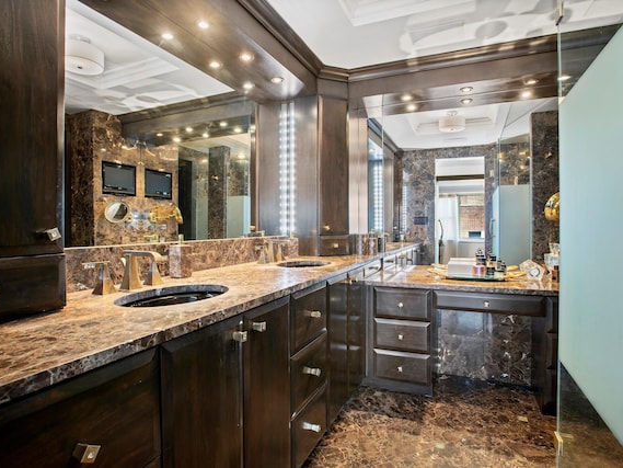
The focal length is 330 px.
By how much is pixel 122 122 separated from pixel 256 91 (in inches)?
49.7

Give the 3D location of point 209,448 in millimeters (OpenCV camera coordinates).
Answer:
(-298, 632, 995)

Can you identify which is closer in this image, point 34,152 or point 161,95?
point 34,152

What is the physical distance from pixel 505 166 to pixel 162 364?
3.53m

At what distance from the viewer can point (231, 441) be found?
110 cm

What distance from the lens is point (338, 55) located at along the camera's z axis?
8.46 feet

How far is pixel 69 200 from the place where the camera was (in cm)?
133

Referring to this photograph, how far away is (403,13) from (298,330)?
6.56 feet

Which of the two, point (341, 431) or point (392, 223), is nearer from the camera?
point (341, 431)

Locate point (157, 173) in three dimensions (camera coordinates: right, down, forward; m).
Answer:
(-0.79, -0.31, 1.75)

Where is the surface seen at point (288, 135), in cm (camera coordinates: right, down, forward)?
(-19, -85, 287)

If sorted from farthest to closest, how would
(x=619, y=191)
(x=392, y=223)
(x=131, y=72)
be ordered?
(x=392, y=223), (x=131, y=72), (x=619, y=191)

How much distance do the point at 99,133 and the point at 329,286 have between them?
1.32 metres

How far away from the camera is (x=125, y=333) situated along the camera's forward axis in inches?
32.1

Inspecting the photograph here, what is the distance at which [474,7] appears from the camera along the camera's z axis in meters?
1.97

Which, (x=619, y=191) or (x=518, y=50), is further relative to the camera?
(x=518, y=50)

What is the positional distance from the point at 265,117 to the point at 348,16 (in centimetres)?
105

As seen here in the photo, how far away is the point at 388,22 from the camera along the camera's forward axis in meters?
2.14

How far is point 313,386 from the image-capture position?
5.61ft

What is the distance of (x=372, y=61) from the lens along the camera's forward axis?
2.69m

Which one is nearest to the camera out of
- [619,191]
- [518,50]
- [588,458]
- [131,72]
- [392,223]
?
[619,191]

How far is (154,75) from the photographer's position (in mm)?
1809

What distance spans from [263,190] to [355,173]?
0.92m
